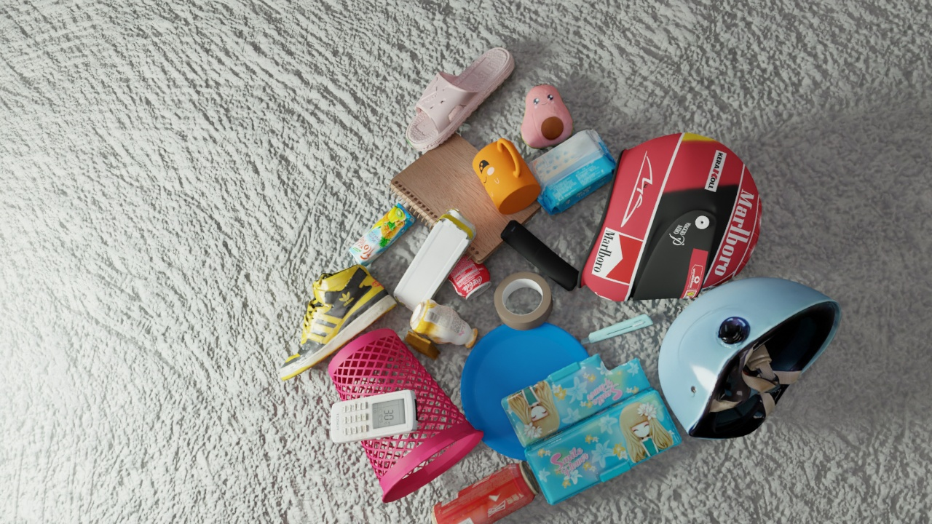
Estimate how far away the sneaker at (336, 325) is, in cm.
114.7
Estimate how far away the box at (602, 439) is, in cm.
103.4
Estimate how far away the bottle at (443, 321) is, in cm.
110.6
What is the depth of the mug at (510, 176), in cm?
107.9
